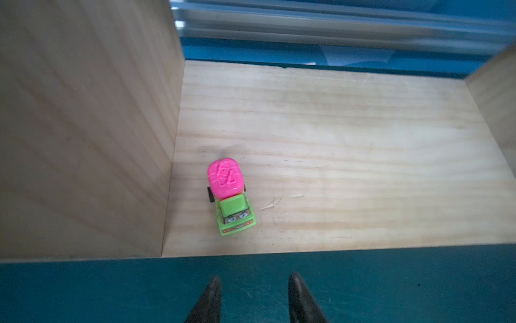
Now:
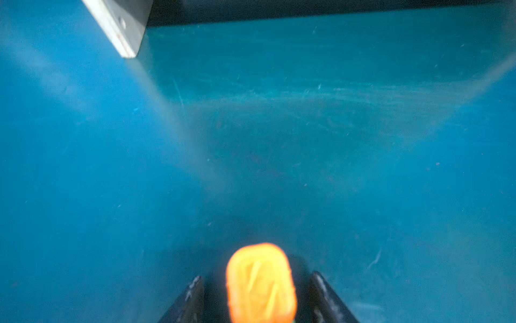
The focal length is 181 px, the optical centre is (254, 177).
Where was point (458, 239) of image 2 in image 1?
out of view
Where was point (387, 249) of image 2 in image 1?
out of view
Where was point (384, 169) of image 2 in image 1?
out of view
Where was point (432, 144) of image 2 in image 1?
out of view
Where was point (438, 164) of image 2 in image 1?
out of view
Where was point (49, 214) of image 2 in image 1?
out of view
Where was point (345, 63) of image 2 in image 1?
[346, 273]
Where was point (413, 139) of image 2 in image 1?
out of view
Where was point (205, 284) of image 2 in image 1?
on the gripper
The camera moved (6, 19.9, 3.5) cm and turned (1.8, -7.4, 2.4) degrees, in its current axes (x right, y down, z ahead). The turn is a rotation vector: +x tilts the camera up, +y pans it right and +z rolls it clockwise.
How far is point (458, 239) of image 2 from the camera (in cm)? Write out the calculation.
Same point in image 1: out of view, so can't triangulate
Estimated depth: about 10.3 cm
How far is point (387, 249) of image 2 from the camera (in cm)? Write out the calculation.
Same point in image 1: out of view, so can't triangulate
Estimated depth: about 10.2 cm
